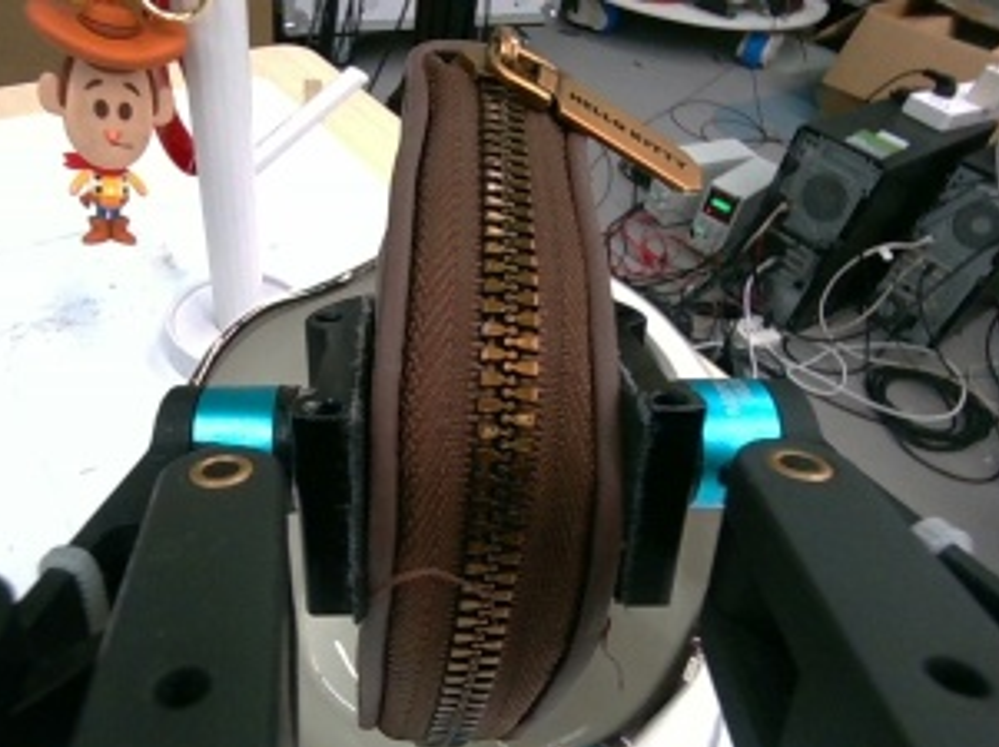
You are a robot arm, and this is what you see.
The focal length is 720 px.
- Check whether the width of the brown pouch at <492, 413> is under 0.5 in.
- no
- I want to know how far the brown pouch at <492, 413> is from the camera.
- I'd estimate 3.4 in.
